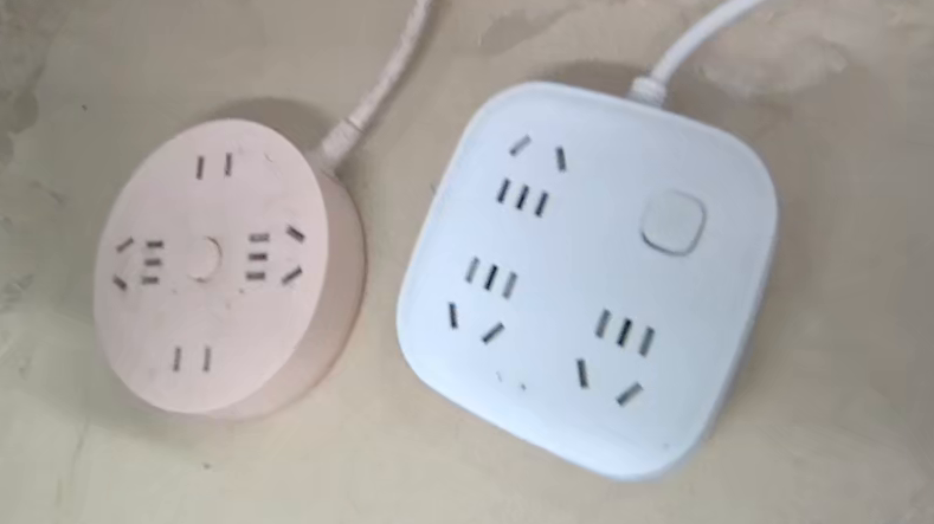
When passing the pink round socket strip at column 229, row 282 over to the white adapter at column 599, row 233, does the object travel rightward in the photo?
yes

If the pink round socket strip drifted to the left in the image, would it gain clearance from the white adapter?
yes

